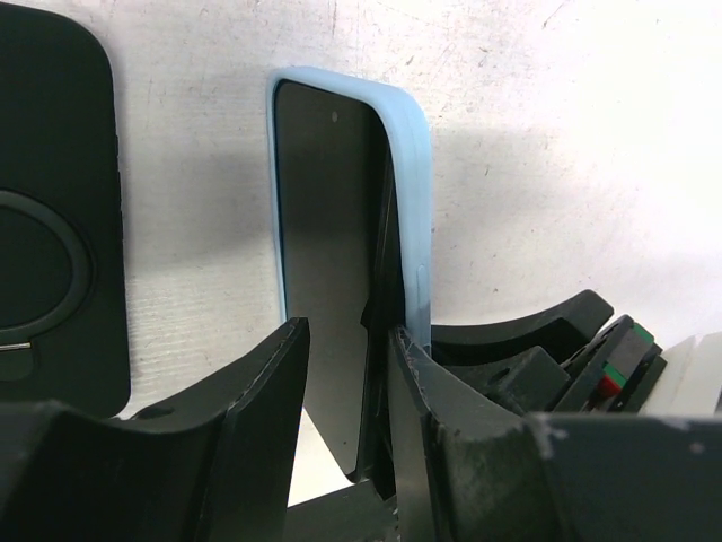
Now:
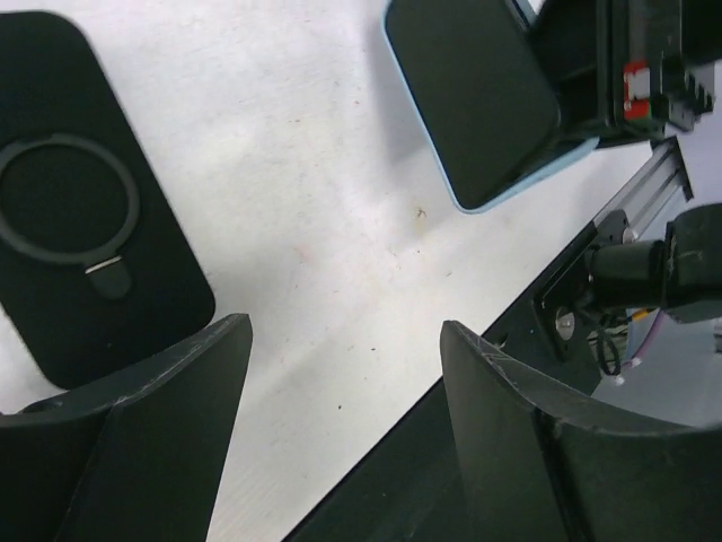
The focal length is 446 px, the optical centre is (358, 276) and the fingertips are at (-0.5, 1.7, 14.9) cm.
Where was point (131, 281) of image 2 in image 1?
[33, 369]
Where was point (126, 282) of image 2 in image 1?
[28, 369]
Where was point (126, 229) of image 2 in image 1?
[52, 319]
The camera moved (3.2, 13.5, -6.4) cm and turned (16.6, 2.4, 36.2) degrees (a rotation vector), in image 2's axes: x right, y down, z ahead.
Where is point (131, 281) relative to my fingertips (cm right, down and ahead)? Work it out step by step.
In image 1: (33, 369)
Lens distortion: small
With the camera's turn undone = (33, 369) rotated by (-16.6, -2.4, -36.2) degrees = (130, 747)
Parallax in y = 747 − 281 = 466 px
Pixels from centre = 747 − 276 = 471 px
Depth = (focal length × move down − pixels from centre × move ahead) ÷ parallax = (446 × 13.5 − 471 × (-6.4)) ÷ 466 = (6021 − (-3014.4)) ÷ 466 = 9035.4 ÷ 466 = 19.4 cm
Right of the camera = (x − centre x) × depth ÷ focal length = (131 − 358) × 19.4 ÷ 446 = -9.9 cm
Down from the camera = (y − centre y) × depth ÷ focal length = (281 − 276) × 19.4 ÷ 446 = 0.2 cm
Offset = (right, down, depth) − fingertips = (-9.9, 0.2, 19.4) − (-0.5, 1.7, 14.9) = (-9.4, -1.5, 4.5) cm
Is that point where the fingertips would close? no
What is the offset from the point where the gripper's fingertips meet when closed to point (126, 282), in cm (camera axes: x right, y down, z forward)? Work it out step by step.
In image 1: (28, 369)
Lens distortion: small
With the camera's turn undone = (28, 369) rotated by (-16.6, -2.4, -36.2) degrees = (124, 752)
Parallax in y = 752 − 282 = 470 px
Pixels from centre = 752 − 276 = 476 px
Depth = (focal length × move down − pixels from centre × move ahead) ÷ parallax = (446 × 13.5 − 476 × (-6.4)) ÷ 470 = (6021 − (-3046.4)) ÷ 470 = 9067.4 ÷ 470 = 19.3 cm
Right of the camera = (x − centre x) × depth ÷ focal length = (126 − 358) × 19.3 ÷ 446 = -10.0 cm
Down from the camera = (y − centre y) × depth ÷ focal length = (282 − 276) × 19.3 ÷ 446 = 0.3 cm
Offset = (right, down, depth) − fingertips = (-10.0, 0.3, 19.3) − (-0.5, 1.7, 14.9) = (-9.5, -1.4, 4.4) cm
Is that point where the fingertips would close? no
